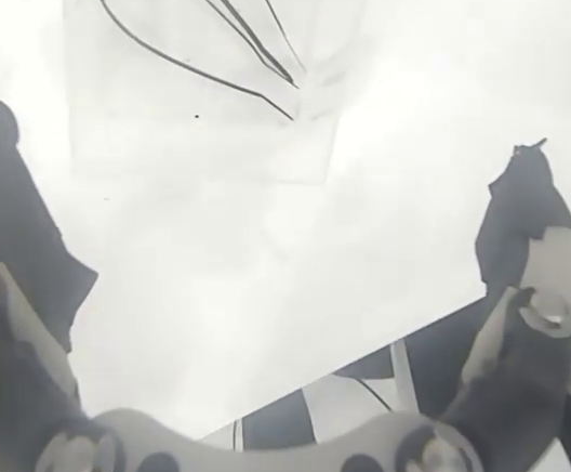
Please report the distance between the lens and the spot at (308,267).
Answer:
~272 mm.
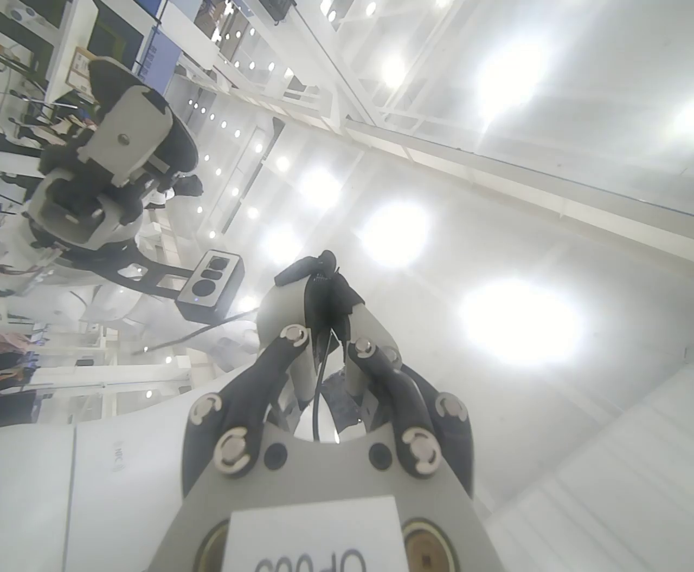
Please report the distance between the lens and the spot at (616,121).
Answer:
~2552 mm.
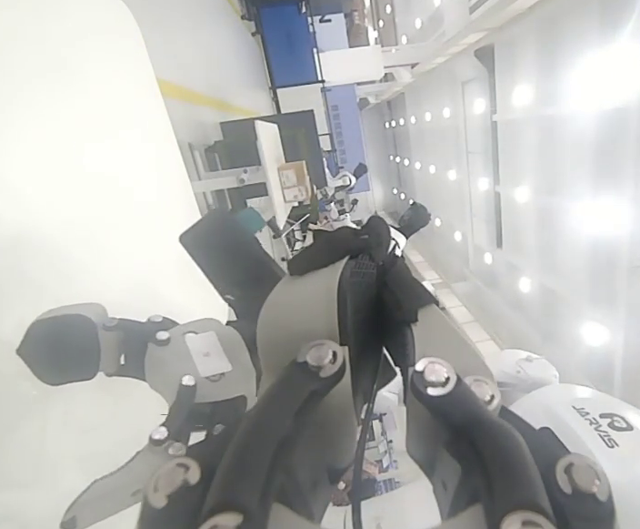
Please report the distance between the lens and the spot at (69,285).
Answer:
~460 mm.
